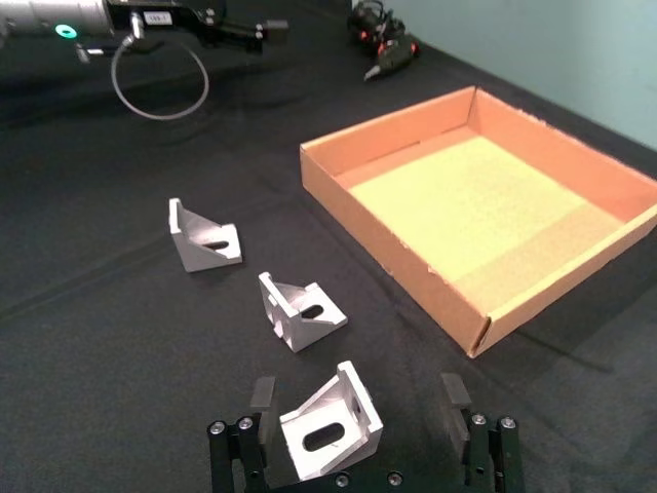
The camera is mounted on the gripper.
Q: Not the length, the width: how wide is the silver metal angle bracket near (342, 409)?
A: ~3.6cm
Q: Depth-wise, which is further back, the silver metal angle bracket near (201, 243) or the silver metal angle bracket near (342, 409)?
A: The silver metal angle bracket near (201, 243)
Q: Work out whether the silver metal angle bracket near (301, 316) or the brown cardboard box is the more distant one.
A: The brown cardboard box
